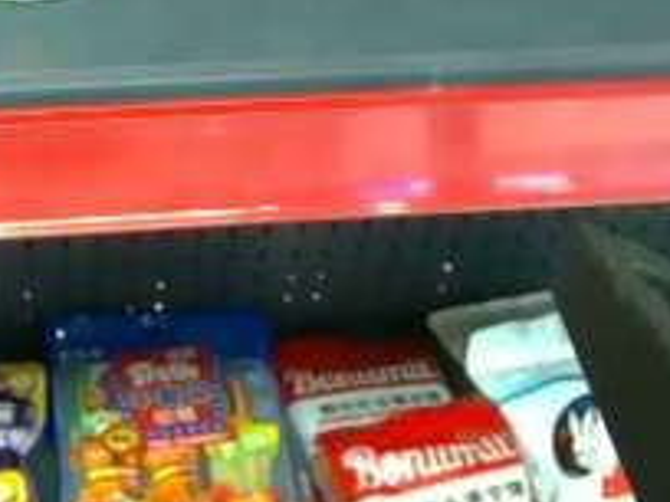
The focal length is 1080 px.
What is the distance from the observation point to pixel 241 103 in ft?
1.110

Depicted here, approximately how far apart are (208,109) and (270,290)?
1.632 feet

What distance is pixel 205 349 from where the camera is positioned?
76.5 centimetres

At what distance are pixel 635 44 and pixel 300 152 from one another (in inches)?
4.57

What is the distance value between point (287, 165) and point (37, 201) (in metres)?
0.080

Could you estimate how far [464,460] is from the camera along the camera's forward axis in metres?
0.728

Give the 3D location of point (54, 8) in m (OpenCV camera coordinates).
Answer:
(-0.098, -0.086, 0.369)

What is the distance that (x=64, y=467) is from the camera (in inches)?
26.26

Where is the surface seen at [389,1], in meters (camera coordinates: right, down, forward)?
(0.017, -0.087, 0.396)

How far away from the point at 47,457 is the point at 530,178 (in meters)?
0.439

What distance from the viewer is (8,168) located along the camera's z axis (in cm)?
32.1

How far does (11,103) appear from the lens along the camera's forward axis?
318 mm

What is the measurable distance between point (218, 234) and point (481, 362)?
0.201 m

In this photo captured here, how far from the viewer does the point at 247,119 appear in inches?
13.34

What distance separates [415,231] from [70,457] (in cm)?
31.9

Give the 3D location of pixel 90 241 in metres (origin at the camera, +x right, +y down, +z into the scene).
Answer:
(-0.173, -0.007, 0.751)

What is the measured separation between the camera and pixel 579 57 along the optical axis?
375mm

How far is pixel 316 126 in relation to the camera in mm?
347
